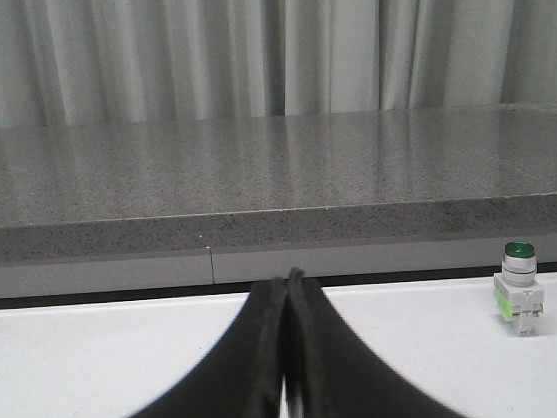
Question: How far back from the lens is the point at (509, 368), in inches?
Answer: 16 in

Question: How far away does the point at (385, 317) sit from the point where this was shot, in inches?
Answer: 19 in

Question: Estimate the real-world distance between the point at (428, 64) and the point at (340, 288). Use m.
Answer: 0.76 m

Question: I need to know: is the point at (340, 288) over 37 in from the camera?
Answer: no

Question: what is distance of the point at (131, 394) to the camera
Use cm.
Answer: 41 cm

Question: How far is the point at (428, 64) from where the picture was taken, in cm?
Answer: 112 cm

